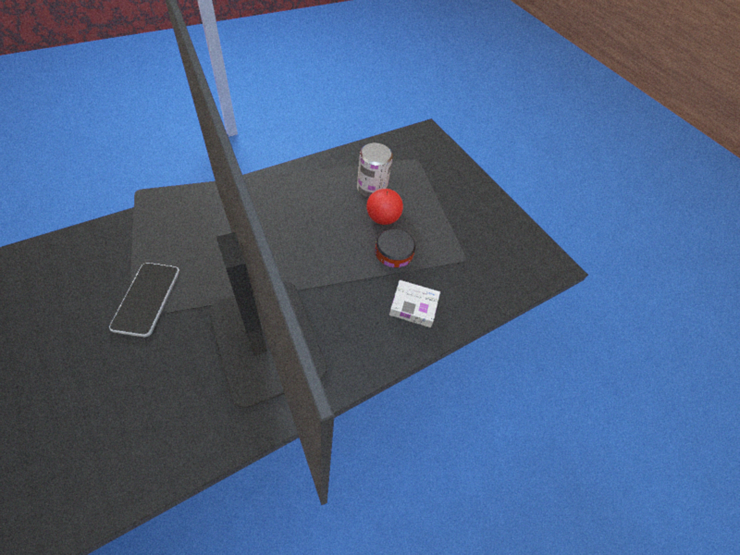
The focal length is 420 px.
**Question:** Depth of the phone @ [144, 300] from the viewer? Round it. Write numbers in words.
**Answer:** Eighty centimetres

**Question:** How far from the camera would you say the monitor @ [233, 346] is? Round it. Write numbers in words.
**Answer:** Seventy-six centimetres

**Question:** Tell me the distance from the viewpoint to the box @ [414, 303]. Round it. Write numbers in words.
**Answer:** Eighty-three centimetres

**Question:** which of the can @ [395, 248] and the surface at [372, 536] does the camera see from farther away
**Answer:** The surface at [372, 536]

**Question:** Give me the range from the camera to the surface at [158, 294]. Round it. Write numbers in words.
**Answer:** Eighty-one centimetres

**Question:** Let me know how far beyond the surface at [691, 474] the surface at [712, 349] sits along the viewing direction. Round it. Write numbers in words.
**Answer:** Twenty-nine centimetres

